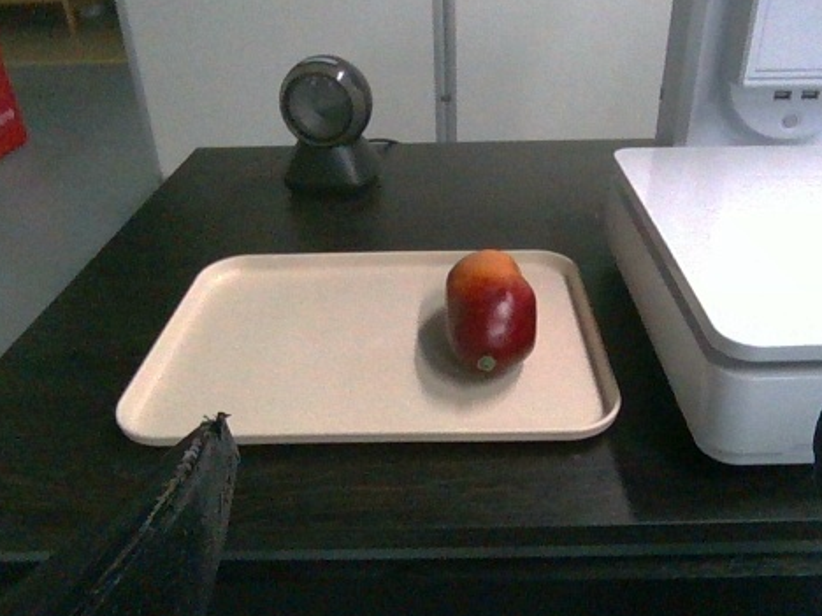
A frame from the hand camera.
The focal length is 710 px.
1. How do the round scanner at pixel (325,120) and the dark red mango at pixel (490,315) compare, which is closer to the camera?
Looks like the dark red mango.
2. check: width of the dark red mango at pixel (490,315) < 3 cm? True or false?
false
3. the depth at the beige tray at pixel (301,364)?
Depth: 47.4 cm.
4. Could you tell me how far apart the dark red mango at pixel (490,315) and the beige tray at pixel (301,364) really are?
About 13.6 cm, straight-line.
